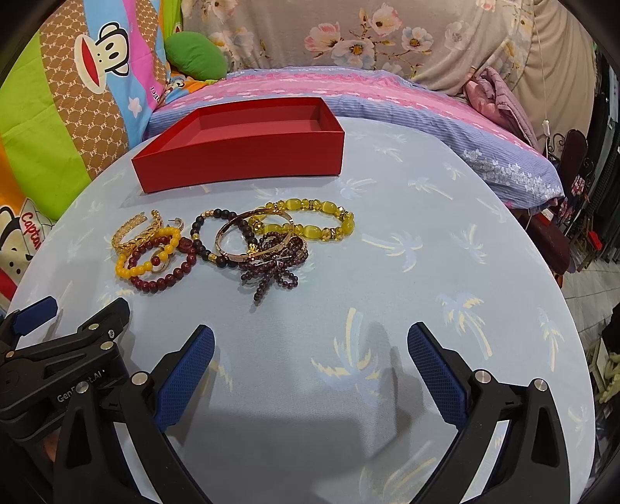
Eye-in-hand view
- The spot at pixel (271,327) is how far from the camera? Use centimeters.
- 13.5 cm
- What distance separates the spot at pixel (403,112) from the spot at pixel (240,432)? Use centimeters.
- 59.5 cm
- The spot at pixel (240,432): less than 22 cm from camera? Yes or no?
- Yes
